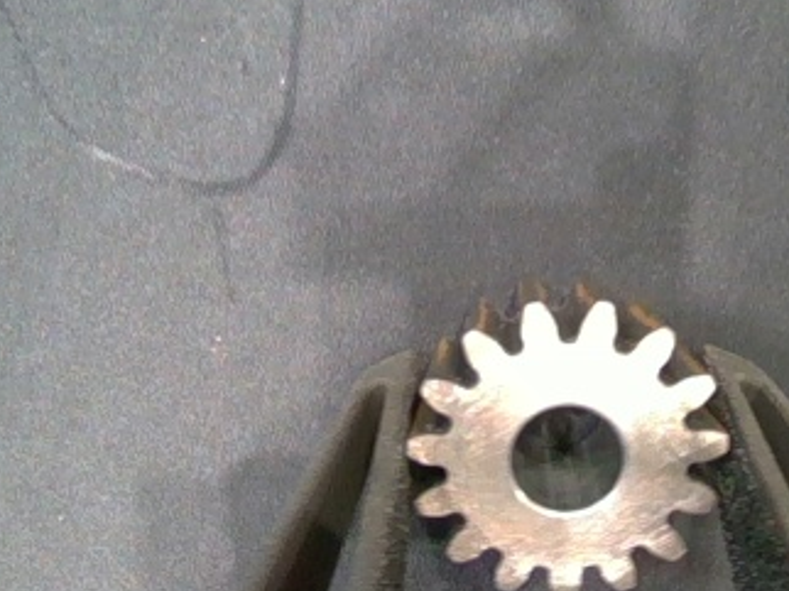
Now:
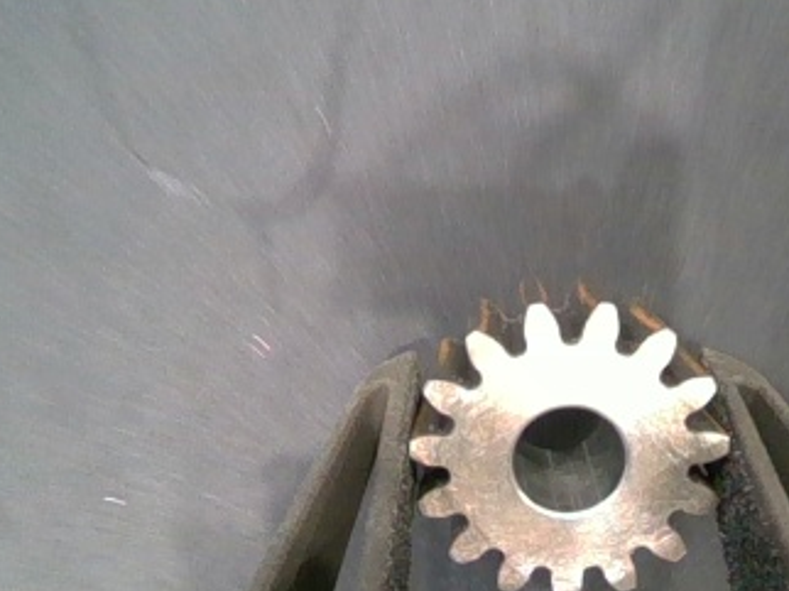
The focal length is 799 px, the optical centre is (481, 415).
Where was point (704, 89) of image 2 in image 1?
[721, 43]
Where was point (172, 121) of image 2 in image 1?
[107, 85]
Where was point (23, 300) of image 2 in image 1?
out of view
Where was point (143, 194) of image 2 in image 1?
[76, 172]
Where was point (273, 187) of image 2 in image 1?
[226, 162]
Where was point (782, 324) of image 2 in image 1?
out of view
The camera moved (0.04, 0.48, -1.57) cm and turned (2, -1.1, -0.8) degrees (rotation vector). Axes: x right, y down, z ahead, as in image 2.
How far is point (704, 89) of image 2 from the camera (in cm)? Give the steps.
Same point in image 1: (721, 43)
Lens distortion: small
Without the rotation = (721, 43) rotated by (-2, 1.1, 0.8) degrees = (739, 78)
Parallax in x = 739 − 704 = 35 px
Pixels from centre = 739 − 481 = 258 px
Depth = (focal length × move right − pixels from centre × move ahead) ÷ parallax = (799 × 0.04 − 258 × (-1.57)) ÷ 35 = (31.96 − (-405.06)) ÷ 35 = 437.02 ÷ 35 = 12.5 cm
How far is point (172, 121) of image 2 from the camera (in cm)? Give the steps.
Same point in image 1: (107, 85)
Lens distortion: small
Without the rotation = (107, 85) rotated by (-2, 1.1, 0.8) degrees = (135, 115)
Parallax in x = 135 − 172 = -37 px
Pixels from centre = 135 − 481 = -346 px
Depth = (focal length × move right − pixels from centre × move ahead) ÷ parallax = (799 × 0.04 − (-346) × (-1.57)) ÷ (-37) = (31.96 − 543.22) ÷ (-37) = -511.26 ÷ (-37) = 13.8 cm
